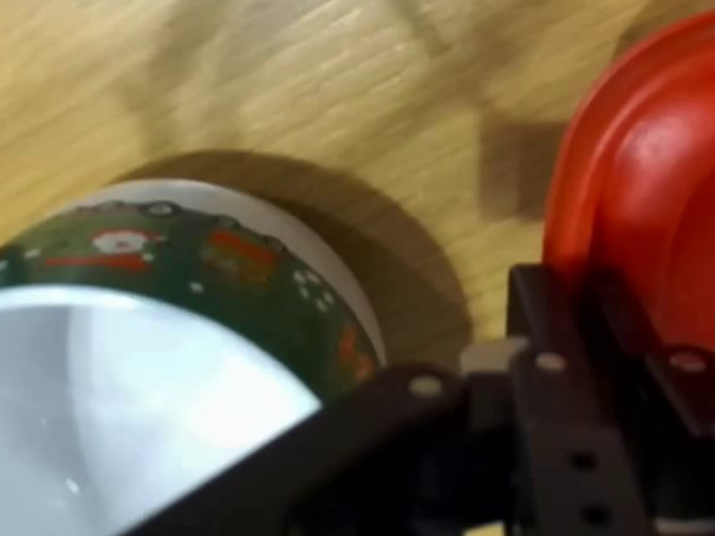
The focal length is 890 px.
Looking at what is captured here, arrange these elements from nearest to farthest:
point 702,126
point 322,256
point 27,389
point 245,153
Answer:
point 702,126, point 322,256, point 245,153, point 27,389

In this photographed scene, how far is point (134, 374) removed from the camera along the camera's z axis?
28.2 centimetres

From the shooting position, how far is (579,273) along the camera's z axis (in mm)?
159

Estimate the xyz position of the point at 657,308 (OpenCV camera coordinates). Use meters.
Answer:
(0.057, 0.008, 0.167)

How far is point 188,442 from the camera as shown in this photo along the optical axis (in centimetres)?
29.0

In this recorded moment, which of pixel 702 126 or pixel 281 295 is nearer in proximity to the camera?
pixel 702 126

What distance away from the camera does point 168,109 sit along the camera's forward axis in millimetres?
244

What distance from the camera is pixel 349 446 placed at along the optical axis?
107mm

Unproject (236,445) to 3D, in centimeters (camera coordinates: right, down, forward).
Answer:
(-3.8, 5.7, 29.0)

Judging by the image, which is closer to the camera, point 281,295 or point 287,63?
point 281,295

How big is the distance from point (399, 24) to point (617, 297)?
0.108 metres

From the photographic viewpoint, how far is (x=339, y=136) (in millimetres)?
243

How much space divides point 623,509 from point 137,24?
0.189m

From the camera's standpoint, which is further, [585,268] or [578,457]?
[585,268]

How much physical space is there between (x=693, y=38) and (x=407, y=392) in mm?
77

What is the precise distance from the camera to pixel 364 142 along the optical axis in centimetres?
24.3

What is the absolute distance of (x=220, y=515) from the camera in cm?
9.7

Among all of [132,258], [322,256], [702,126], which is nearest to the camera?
[702,126]

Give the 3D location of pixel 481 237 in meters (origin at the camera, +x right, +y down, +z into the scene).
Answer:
(0.036, -0.009, 0.253)

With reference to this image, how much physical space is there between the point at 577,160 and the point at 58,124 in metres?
0.156

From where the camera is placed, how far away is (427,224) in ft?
0.830

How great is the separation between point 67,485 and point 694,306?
0.640ft

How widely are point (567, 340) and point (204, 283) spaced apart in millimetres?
79
